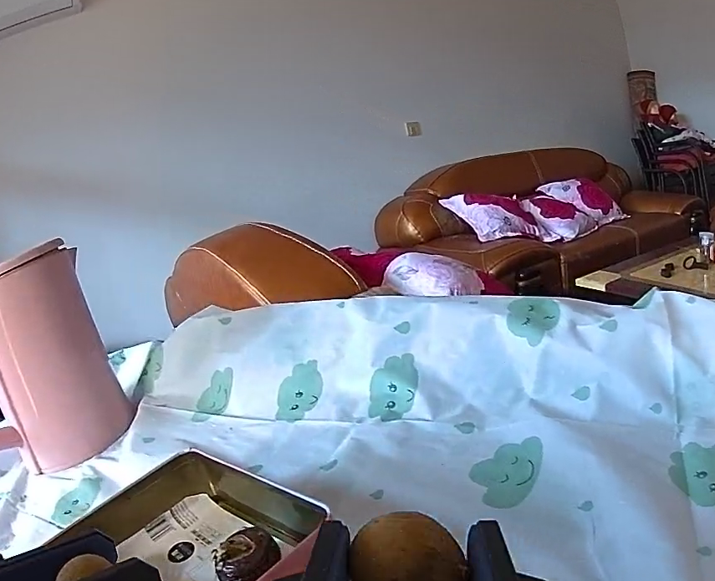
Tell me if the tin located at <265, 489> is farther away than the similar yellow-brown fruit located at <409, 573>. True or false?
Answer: True.
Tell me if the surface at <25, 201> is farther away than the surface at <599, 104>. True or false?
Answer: False.
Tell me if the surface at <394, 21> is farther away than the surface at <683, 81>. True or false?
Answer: False.
